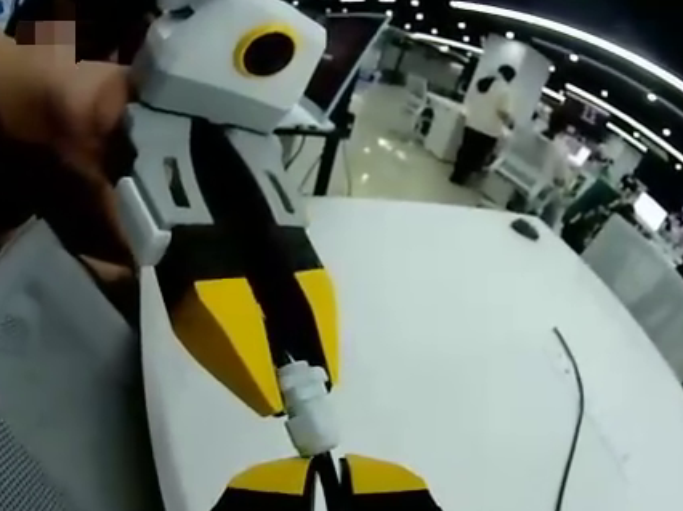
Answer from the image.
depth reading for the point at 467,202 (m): 3.21
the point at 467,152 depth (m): 3.36
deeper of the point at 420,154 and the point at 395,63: point at 395,63
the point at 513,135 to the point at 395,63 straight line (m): 3.42
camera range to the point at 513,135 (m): 2.61
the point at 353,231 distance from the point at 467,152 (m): 3.24
